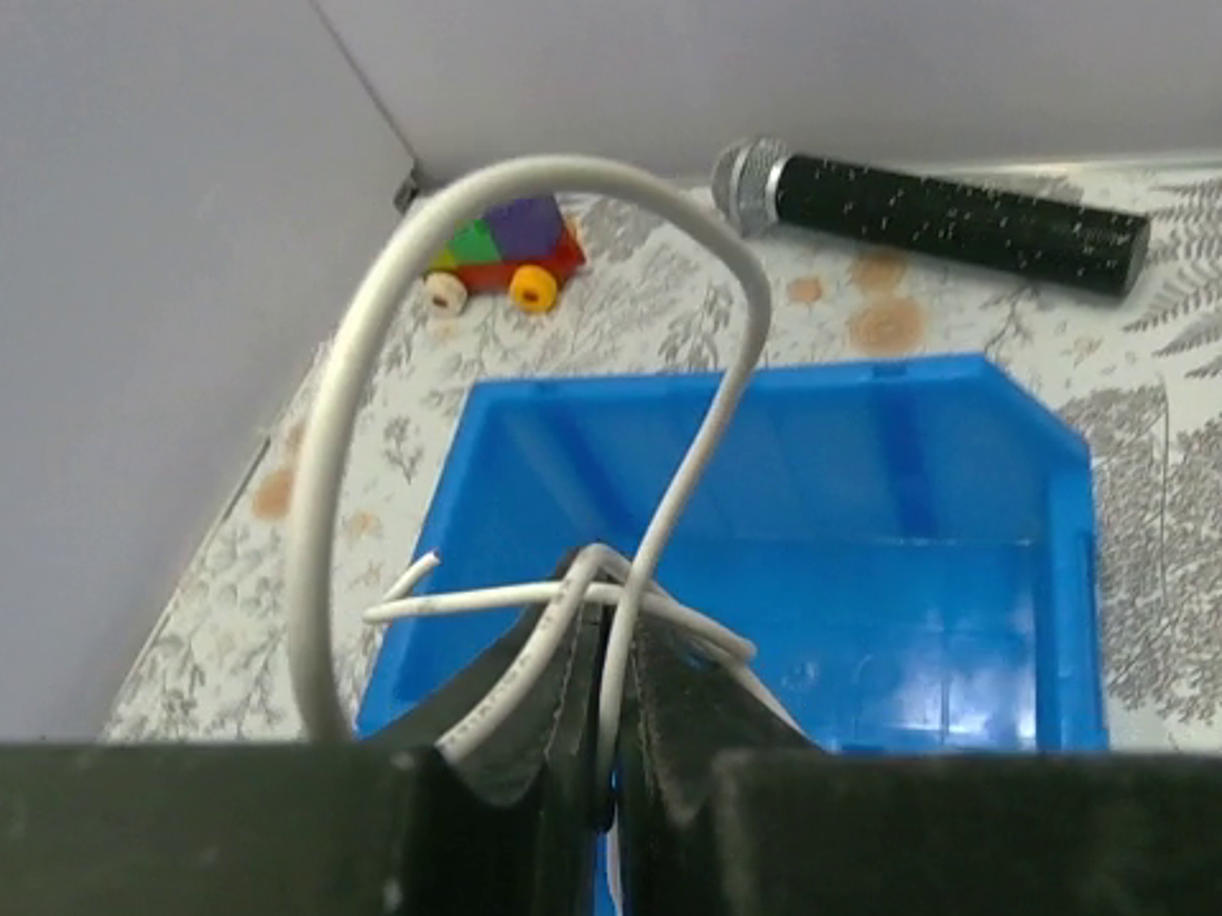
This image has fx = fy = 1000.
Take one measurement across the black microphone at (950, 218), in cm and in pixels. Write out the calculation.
Physical span ≈ 22.9 cm
Edges: (712, 179), (1143, 250)
Span in pixels = √((1143 - 712)² + (250 - 179)²) = 437 px
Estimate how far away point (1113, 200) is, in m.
0.513
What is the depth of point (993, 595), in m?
0.408
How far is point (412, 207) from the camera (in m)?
0.714
